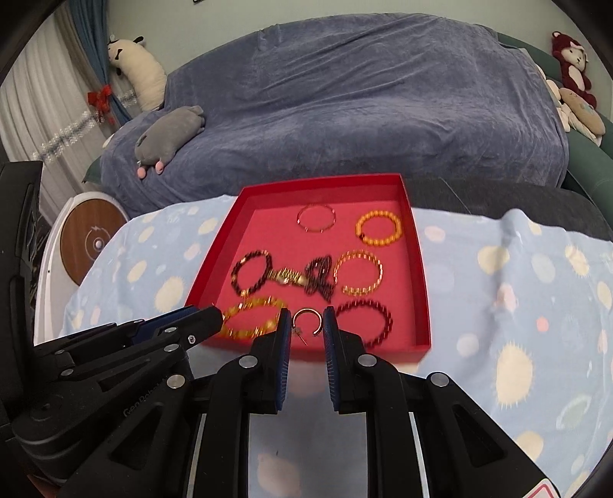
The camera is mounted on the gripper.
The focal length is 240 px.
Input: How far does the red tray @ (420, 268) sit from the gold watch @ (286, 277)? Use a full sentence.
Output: The actual distance between the gold watch @ (286, 277) and the red tray @ (420, 268) is close to 15.2 cm.
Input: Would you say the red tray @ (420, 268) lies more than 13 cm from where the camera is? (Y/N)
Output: Y
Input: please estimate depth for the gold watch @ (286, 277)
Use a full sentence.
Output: The gold watch @ (286, 277) appears at a camera distance of 28.1 cm.
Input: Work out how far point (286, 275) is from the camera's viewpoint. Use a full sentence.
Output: Measured from the camera, point (286, 275) is 28.3 cm away.
